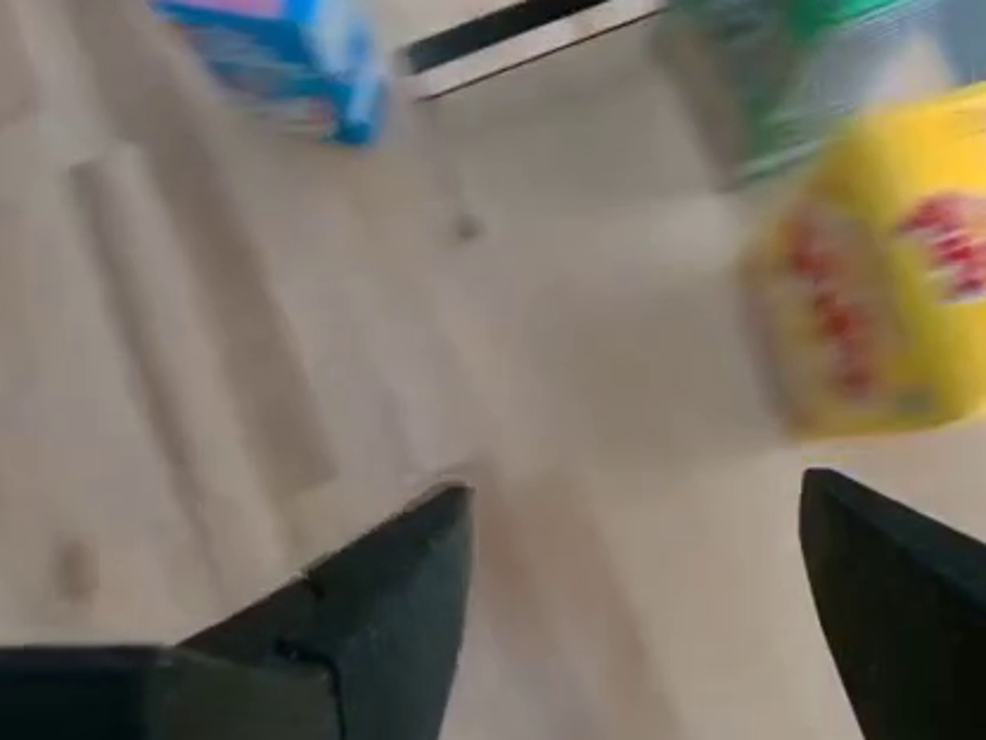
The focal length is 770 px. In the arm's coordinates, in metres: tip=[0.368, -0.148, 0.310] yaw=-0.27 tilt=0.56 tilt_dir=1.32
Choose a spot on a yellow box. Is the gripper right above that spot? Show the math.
Yellow box: at (935, 264)
Spot straight below the gripper: (605, 516)
Offset right in the image ≈ 0.066 m
Offset up in the image ≈ 0.050 m
Image right, in the arm's axes = (cos(yaw), sin(yaw)) = (cos(-0.27), sin(-0.27)) = (0.964, -0.267)
Image up, in the arm's axes = (-sin(yaw), cos(yaw)) = (0.267, 0.964)
Move = offset right × image right + offset up × image up = 0.066 × (0.964, -0.267) + 0.050 × (0.267, 0.964) = (0.077, 0.031) m
New position = tip + move = (0.368, -0.148) + (0.077, 0.031) = (0.445, -0.117) m
Distance to move = √(0.077² + 0.031²) = 0.083 m
Lined up (within 0.02 m)? 0.083 ≥ 0.02, so no
